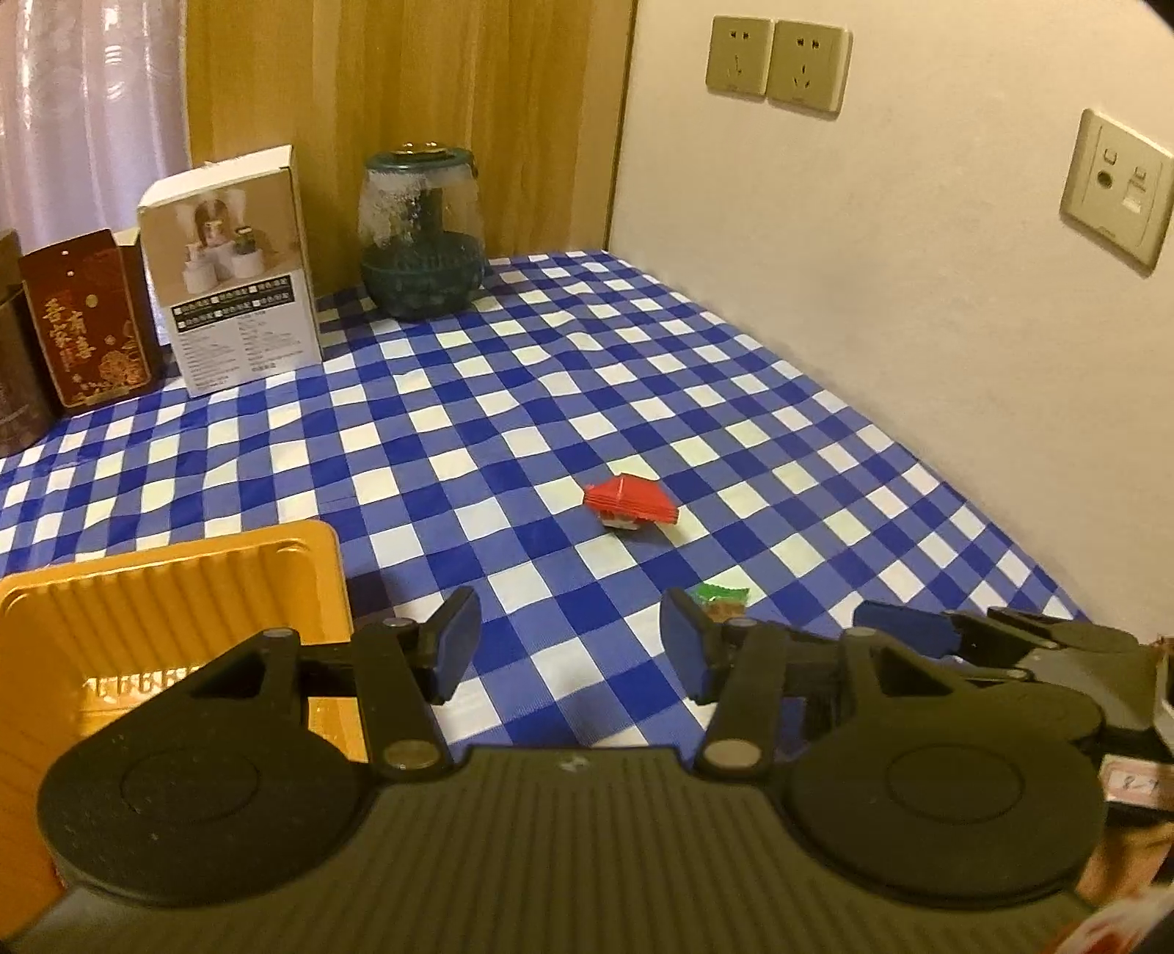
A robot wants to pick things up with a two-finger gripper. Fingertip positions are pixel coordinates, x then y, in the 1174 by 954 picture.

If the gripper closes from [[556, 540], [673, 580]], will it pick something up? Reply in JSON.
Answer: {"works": false, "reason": "slips"}

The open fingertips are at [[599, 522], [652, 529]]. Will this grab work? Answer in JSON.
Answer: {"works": false, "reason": "too_narrow"}

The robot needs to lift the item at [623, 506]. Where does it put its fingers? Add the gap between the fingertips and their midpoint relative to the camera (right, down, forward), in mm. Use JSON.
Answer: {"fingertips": [[566, 517], [684, 535]], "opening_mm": 70, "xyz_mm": [32, 36, 318]}

